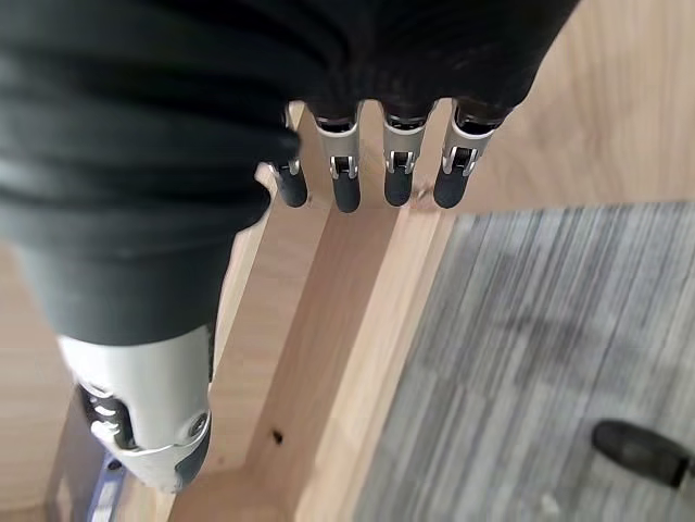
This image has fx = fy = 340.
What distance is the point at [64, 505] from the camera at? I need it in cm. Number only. 60.9
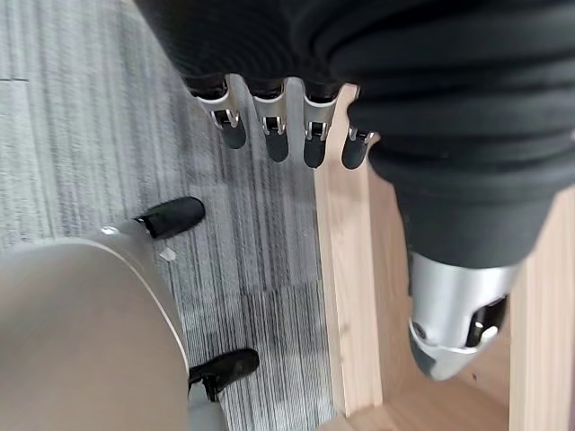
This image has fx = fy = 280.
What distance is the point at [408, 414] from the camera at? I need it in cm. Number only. 65.5
